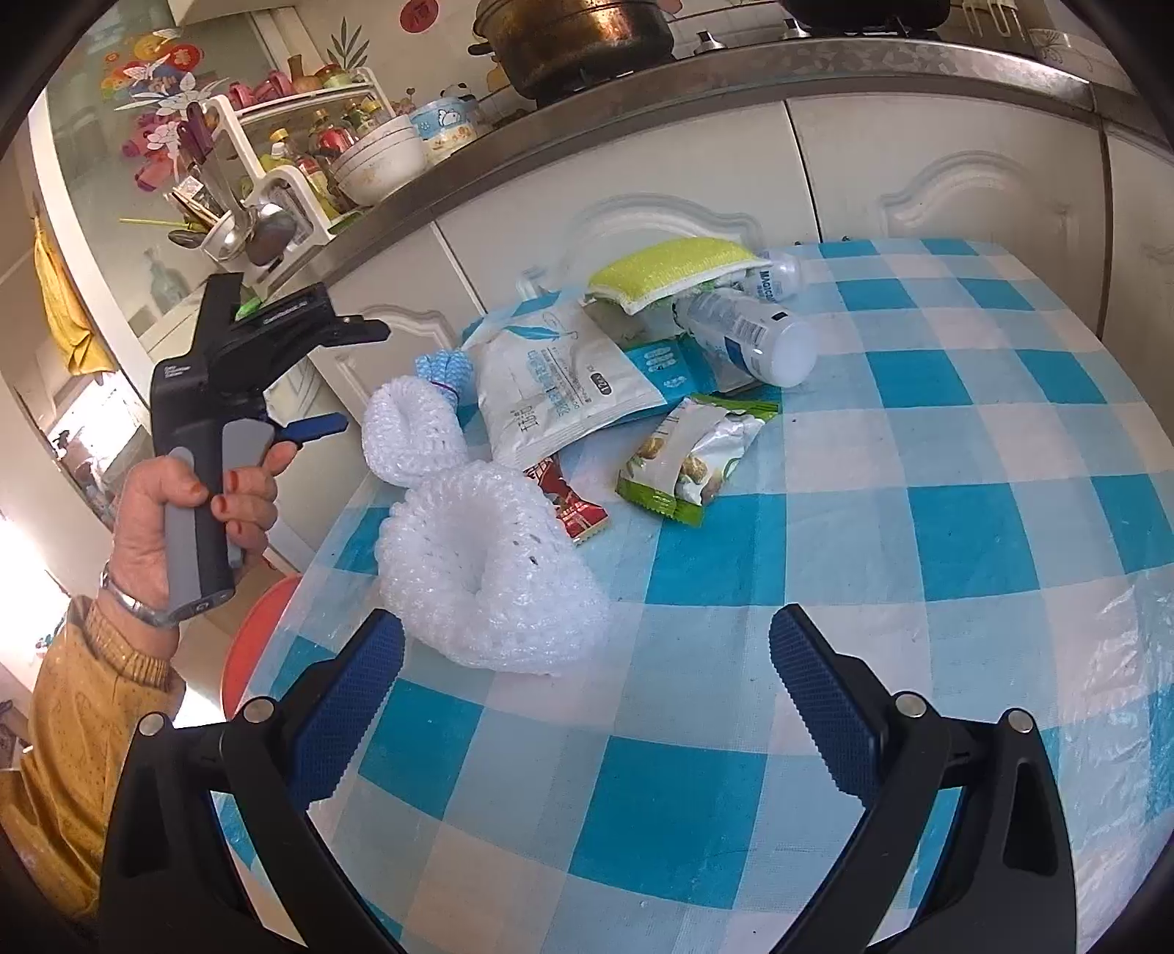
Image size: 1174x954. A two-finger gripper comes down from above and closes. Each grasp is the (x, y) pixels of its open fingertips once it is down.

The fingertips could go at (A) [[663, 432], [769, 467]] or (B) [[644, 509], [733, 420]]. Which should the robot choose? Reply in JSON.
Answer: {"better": "A", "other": "finger_hits_object"}

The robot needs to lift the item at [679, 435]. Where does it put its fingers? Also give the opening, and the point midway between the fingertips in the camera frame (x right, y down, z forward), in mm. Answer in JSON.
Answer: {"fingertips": [[629, 444], [750, 500]], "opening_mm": 77, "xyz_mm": [44, -8, 211]}

